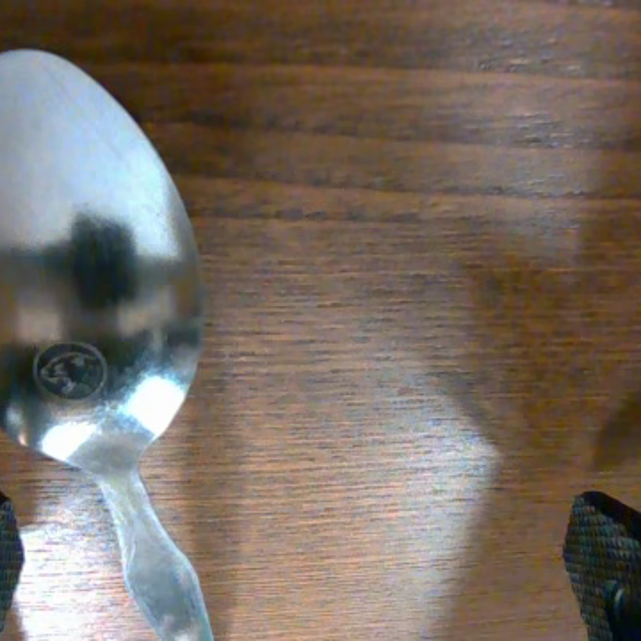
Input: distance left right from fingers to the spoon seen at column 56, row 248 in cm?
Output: left 2.3 centimetres
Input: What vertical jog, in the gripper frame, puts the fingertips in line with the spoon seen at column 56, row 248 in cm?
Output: up 5.4 centimetres
